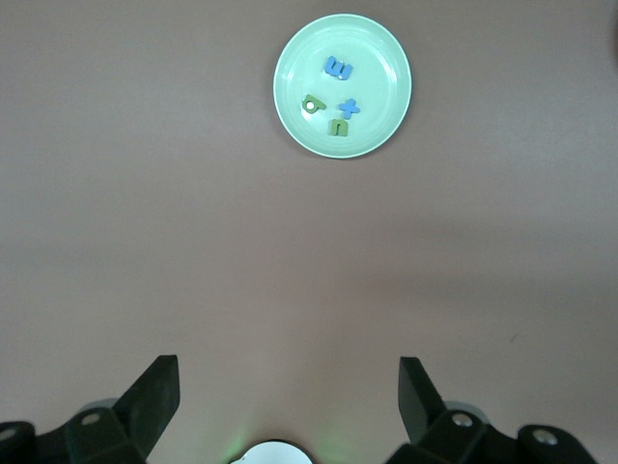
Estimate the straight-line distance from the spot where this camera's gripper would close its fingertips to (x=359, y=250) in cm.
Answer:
45.9

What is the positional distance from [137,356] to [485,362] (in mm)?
612

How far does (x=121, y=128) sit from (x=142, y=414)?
1.920 feet

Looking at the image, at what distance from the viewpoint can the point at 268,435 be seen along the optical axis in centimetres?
68.6

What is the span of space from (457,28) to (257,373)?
0.64 metres

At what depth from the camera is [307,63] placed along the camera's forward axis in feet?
1.82

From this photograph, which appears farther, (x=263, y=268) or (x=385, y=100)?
(x=263, y=268)

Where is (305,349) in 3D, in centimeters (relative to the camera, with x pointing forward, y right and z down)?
(65.0, -1.1, 19.7)

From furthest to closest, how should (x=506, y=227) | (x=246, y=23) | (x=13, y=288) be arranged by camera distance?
(x=13, y=288), (x=506, y=227), (x=246, y=23)

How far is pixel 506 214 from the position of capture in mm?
589

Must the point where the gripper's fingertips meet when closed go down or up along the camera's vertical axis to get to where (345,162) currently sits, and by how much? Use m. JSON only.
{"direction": "up", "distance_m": 0.177}

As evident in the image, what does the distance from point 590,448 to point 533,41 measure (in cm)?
68.7

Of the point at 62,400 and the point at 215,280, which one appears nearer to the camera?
the point at 215,280

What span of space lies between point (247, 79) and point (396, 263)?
372 millimetres

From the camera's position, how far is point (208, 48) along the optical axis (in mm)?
565

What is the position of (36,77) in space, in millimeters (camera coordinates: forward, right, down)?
(586, -435, -250)

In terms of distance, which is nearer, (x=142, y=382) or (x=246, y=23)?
(x=142, y=382)

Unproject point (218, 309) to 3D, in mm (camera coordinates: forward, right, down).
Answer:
(645, -161, 127)

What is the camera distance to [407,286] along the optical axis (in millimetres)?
620

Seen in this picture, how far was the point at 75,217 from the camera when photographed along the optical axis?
0.63 metres

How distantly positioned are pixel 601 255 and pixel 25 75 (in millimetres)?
958

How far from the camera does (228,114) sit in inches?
22.91

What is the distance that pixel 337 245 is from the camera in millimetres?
613

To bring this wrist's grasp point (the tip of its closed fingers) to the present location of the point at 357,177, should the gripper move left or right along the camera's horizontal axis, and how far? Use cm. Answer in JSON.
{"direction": "right", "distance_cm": 8.2}

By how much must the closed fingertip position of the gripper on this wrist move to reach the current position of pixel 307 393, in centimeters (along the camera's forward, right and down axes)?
(50.2, 0.2, 21.9)

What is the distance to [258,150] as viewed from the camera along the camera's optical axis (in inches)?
23.23

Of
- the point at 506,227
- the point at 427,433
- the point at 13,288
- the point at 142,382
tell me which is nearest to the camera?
the point at 427,433
